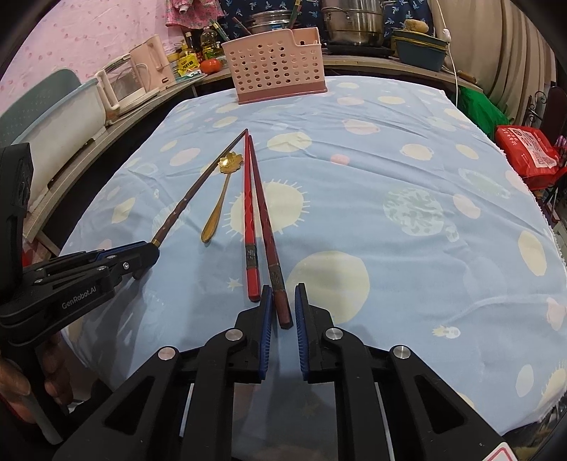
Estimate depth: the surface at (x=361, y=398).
4.6 cm
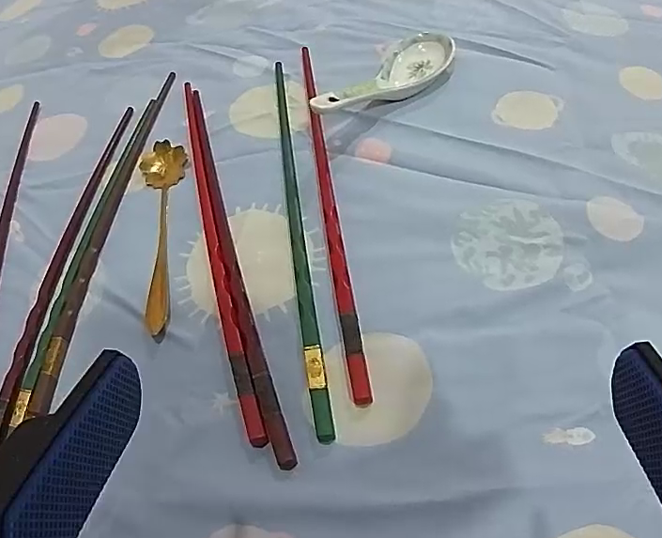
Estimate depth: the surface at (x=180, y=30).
40.0 cm
